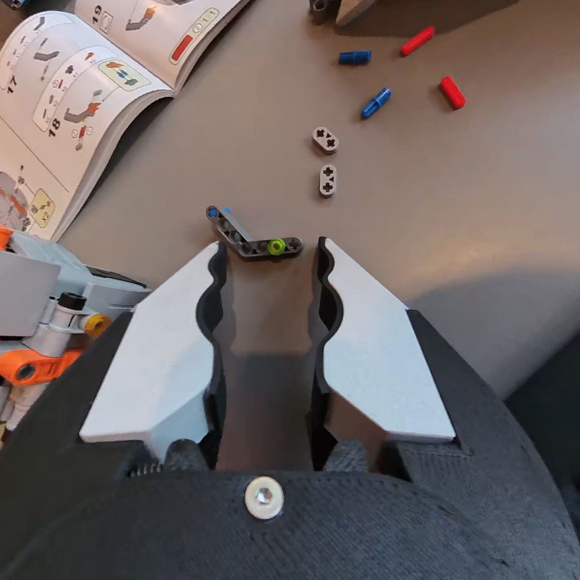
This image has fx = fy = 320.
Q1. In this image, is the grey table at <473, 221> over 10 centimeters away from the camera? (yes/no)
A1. yes

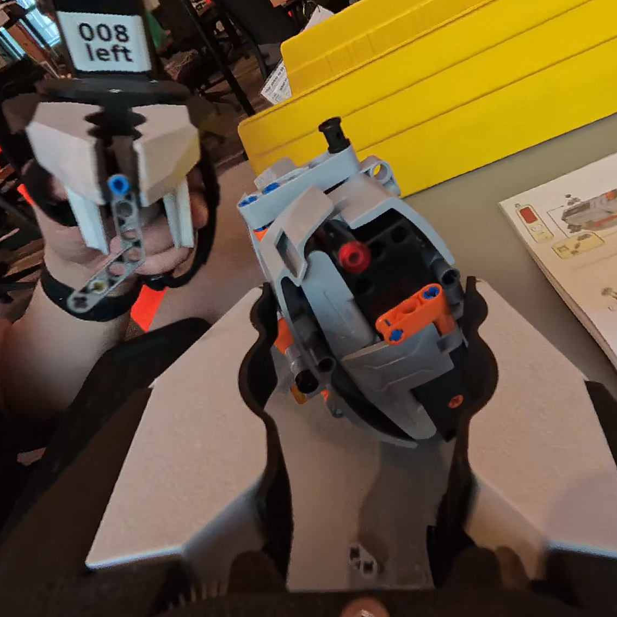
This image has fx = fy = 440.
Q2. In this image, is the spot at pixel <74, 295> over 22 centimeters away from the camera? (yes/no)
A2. no

